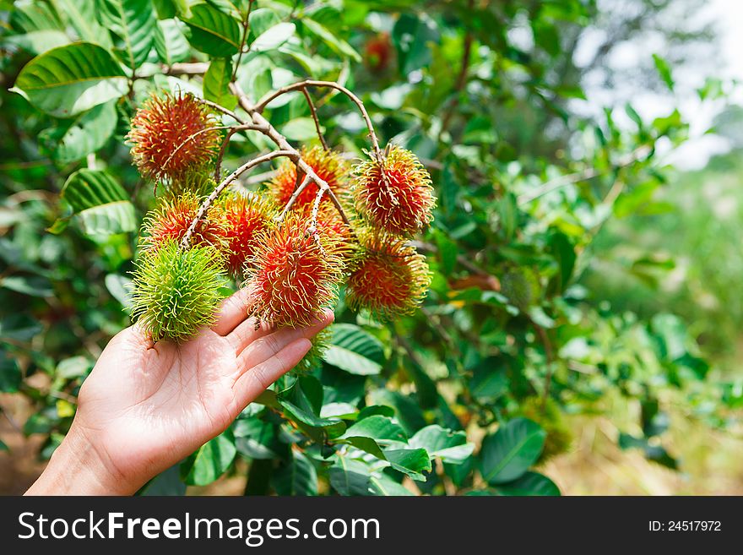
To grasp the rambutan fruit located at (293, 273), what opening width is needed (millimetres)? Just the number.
51
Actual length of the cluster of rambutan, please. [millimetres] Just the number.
164
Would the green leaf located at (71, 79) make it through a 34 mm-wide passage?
No.
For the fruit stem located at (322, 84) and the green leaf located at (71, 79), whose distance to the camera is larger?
green leaf
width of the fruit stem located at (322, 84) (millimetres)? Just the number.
3
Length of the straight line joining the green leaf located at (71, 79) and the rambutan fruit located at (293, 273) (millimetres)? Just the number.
230
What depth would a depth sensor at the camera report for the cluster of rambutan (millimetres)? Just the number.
402
